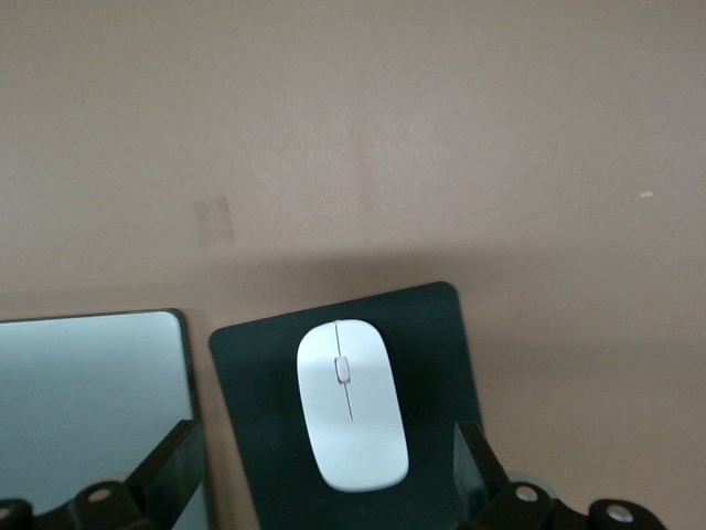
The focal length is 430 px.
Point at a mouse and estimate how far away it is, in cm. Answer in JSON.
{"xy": [344, 370], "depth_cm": 26.7}
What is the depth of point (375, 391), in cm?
26.7
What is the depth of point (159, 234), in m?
0.274
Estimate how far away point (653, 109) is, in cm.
25.1
